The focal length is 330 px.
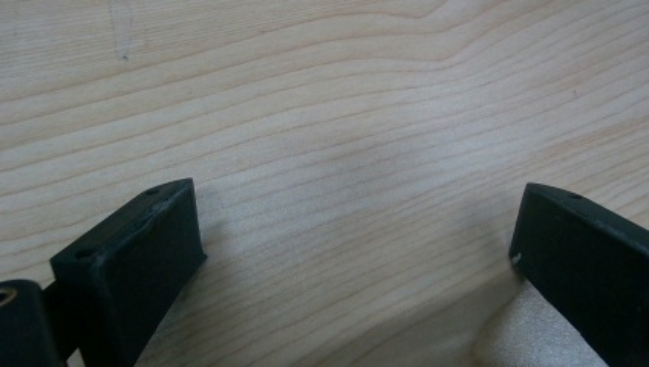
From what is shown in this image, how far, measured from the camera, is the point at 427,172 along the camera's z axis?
106 millimetres

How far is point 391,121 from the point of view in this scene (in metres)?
0.114

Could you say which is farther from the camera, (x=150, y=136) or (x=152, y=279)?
(x=150, y=136)

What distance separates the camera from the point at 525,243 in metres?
0.080

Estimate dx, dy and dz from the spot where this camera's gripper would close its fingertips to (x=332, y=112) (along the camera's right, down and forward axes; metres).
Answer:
(-0.007, -0.031, 0.003)

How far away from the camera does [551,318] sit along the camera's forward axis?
8.8 centimetres

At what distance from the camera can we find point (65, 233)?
9.7cm

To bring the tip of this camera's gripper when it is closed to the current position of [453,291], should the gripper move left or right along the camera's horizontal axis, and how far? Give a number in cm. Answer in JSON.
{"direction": "right", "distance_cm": 2.5}

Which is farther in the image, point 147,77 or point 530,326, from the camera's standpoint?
point 147,77

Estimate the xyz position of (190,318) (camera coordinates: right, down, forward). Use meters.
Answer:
(-0.035, 0.036, 0.087)

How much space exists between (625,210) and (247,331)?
0.118 m

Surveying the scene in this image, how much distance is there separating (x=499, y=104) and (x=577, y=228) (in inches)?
2.61

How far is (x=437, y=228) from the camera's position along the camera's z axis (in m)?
0.098

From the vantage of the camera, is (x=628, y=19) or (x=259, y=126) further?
(x=628, y=19)

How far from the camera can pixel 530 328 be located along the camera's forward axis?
0.087m

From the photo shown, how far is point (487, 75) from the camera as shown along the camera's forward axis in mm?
124

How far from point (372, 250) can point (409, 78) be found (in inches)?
2.61

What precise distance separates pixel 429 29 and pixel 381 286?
10.4 cm

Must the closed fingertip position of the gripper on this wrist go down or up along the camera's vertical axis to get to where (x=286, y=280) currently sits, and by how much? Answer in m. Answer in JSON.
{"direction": "down", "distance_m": 0.020}

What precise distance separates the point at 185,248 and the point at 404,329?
0.194 ft

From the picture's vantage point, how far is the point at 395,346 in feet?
0.279

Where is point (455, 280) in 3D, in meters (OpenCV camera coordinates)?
(0.037, 0.027, 0.092)

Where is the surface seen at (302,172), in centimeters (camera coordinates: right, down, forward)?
(-0.7, -0.4, 10.6)

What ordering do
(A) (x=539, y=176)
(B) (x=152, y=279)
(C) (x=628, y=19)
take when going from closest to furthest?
(B) (x=152, y=279), (A) (x=539, y=176), (C) (x=628, y=19)

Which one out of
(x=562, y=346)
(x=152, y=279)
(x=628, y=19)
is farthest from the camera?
(x=628, y=19)

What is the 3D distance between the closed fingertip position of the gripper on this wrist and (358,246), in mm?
20
